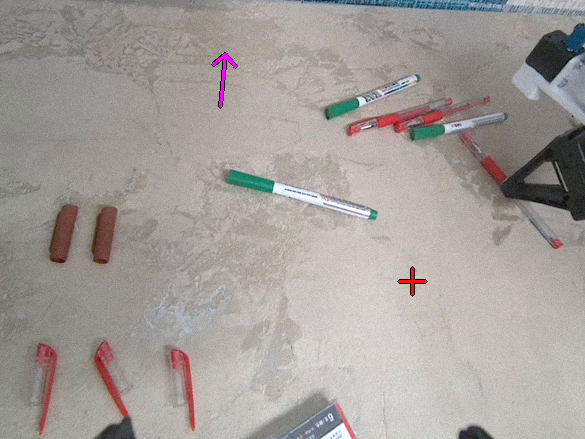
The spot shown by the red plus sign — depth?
about 35.1 centimetres

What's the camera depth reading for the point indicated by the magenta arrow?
about 43.2 centimetres

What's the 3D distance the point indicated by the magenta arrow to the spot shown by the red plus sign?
about 29.7 centimetres

